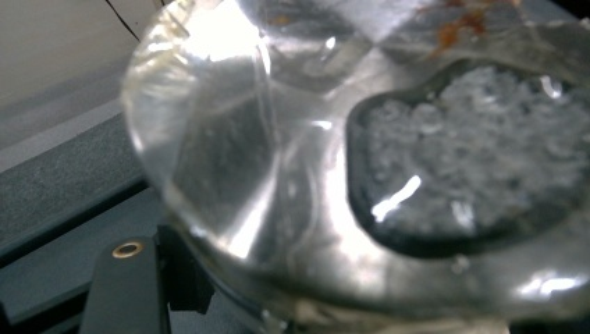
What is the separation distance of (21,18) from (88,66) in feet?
1.015

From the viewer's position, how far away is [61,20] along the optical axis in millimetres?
1539

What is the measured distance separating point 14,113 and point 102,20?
670 millimetres

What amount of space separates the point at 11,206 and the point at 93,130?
41.7 cm

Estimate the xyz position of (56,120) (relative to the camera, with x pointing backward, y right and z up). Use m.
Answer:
(-1.374, -1.096, 0.215)

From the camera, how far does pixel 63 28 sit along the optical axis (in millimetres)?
1562

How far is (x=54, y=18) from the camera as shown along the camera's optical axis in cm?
151.8

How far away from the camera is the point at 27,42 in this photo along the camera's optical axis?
4.879ft

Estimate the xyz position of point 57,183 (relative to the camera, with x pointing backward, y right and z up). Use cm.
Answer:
(-120.4, -95.5, -6.3)

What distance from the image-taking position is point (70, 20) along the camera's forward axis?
1.563 m

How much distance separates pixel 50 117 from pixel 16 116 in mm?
150

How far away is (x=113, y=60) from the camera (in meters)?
1.607

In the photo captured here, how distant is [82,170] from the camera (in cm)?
123.8

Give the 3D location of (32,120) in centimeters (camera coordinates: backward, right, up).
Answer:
(-136.8, -119.9, 21.4)

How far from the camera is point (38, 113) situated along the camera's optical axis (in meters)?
1.391

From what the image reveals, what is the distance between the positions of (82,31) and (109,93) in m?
0.475

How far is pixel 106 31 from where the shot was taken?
1.686 metres
